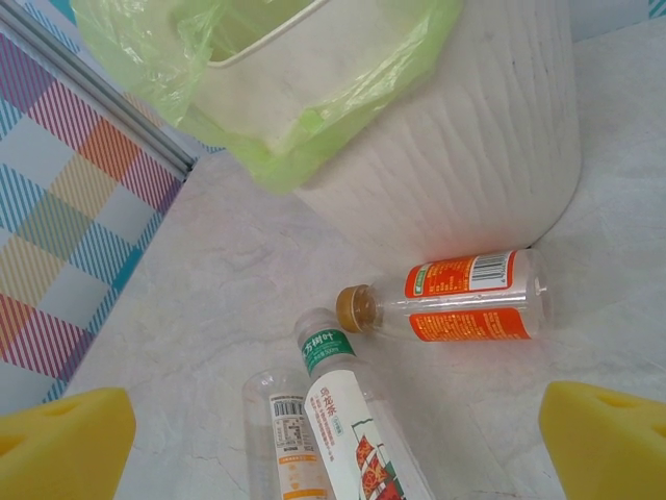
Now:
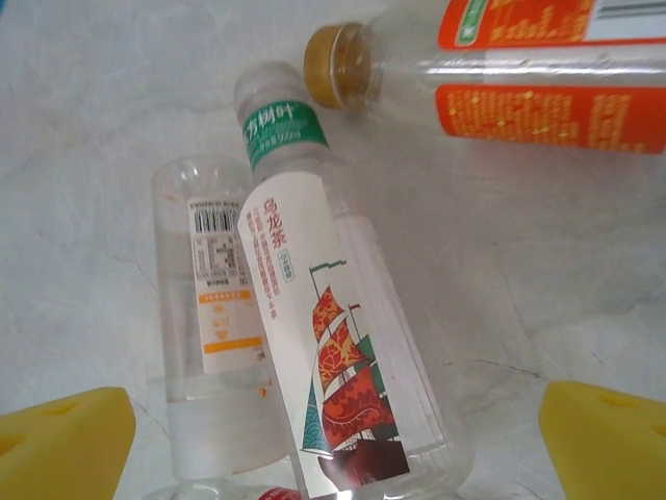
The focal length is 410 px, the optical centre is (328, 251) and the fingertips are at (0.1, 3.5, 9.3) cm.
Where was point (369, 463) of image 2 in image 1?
out of view
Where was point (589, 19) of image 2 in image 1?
[469, 280]
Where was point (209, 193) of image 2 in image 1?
[281, 391]
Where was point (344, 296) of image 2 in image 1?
[373, 439]
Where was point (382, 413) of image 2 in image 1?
out of view
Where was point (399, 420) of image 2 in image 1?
out of view
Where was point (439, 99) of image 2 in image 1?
[412, 321]
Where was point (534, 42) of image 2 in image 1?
[449, 292]
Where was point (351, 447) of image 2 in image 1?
out of view
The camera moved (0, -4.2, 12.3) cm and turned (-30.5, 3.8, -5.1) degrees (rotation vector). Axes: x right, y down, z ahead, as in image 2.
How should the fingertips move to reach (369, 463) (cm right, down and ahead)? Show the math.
Same point in image 1: out of view, so can't triangulate
Estimated depth ≈ 12.9 cm
Right of the camera = (x - centre x) · depth / focal length = (369 - 328) · 12.9 / 410 = 1.3 cm
Down from the camera = (y - centre y) · depth / focal length = (463 - 251) · 12.9 / 410 = 6.7 cm
Offset = (right, down, depth) - fingertips = (1.3, 6.7, 12.9) - (0.1, 3.5, 9.3) = (1.2, 3.2, 3.6) cm
Between the fingers? no
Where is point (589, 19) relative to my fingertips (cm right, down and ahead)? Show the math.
Same point in image 1: (469, 280)
Lens distortion: small
With the camera's turn undone = (469, 280) rotated by (30.5, -3.8, 5.1) degrees = (459, 62)
Shift in x = 459 - 589 = -130 px
Pixels from centre = 459 - 328 = 131 px
Depth = (focal length · move right - pixels from centre · move ahead) / shift = (410 · 0 - 131 · 12.3) / (-130) = (0 - 1611.3) / (-130) = -1611.3 / (-130) = 12.4 cm
Right of the camera = (x - centre x) · depth / focal length = (589 - 328) · 12.4 / 410 = 7.9 cm
Down from the camera = (y - centre y) · depth / focal length = (19 - 251) · 12.4 / 410 = -7.0 cm
Offset = (right, down, depth) - fingertips = (7.9, -7.0, 12.4) - (0.1, 3.5, 9.3) = (7.8, -10.5, 3.1) cm
Between the fingers? no
